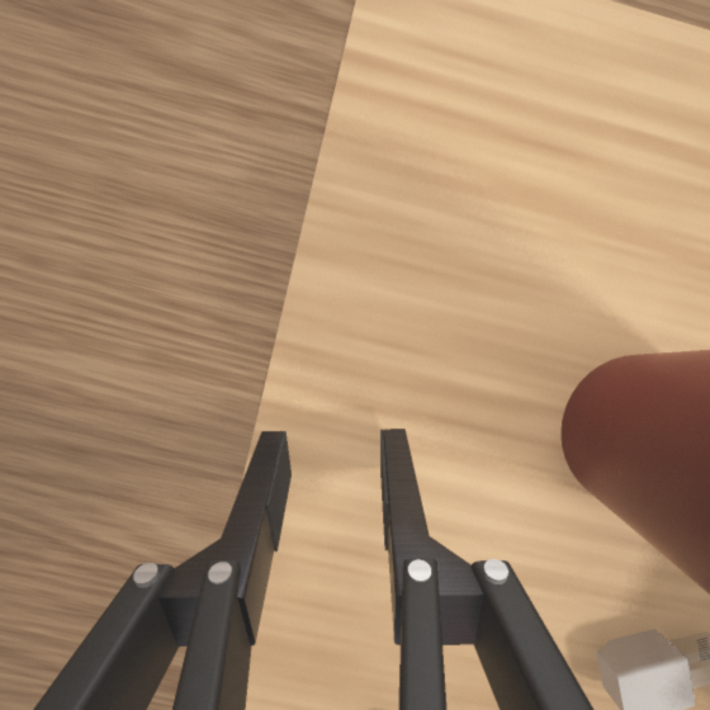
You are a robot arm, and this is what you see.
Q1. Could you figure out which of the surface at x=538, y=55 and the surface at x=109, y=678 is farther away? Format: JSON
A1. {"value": "surface at x=538, y=55"}

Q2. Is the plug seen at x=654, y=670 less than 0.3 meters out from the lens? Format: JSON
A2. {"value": true}

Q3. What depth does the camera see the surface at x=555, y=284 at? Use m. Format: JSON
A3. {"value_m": 0.142}

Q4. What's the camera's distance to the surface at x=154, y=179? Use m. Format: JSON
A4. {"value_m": 0.136}

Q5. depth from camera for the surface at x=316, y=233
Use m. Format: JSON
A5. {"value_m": 0.138}

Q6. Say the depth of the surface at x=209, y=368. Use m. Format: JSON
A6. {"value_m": 0.139}

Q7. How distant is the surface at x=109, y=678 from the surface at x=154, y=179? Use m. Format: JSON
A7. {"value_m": 0.126}

